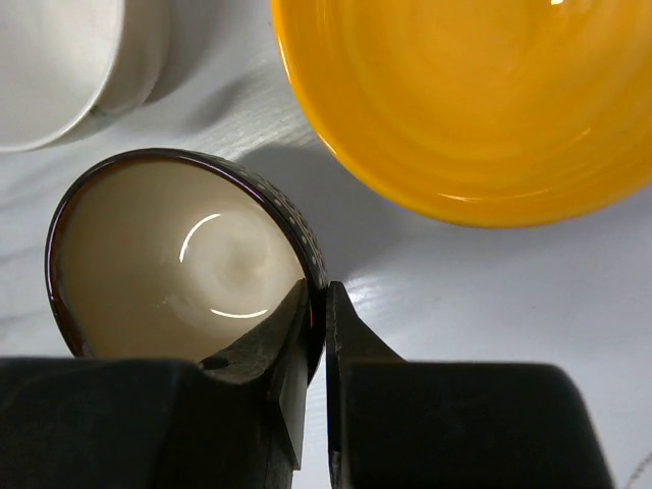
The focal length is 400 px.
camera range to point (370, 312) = 8.1 inches.
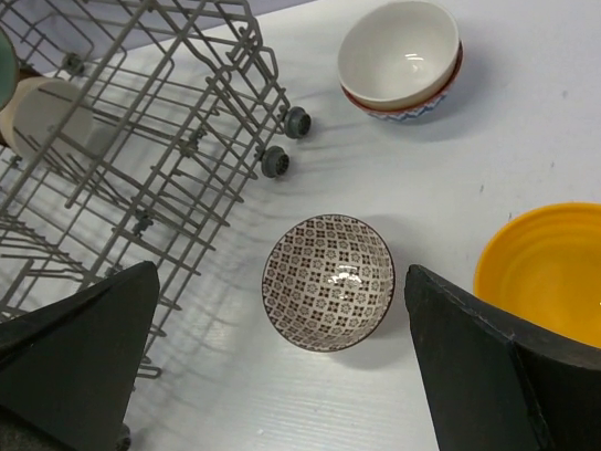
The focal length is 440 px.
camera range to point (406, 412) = 14.1 inches.
